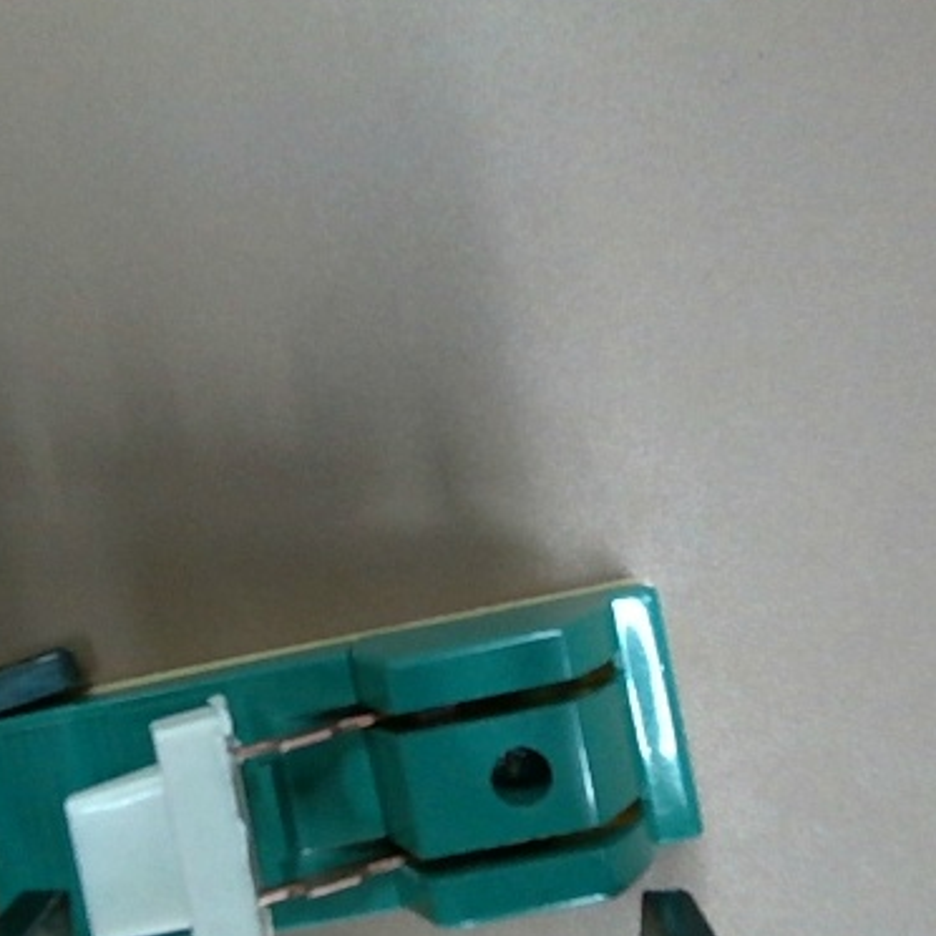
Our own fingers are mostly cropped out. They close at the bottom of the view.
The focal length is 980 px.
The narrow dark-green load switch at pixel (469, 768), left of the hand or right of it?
right
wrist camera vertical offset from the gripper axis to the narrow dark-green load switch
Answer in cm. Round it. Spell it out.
three centimetres up
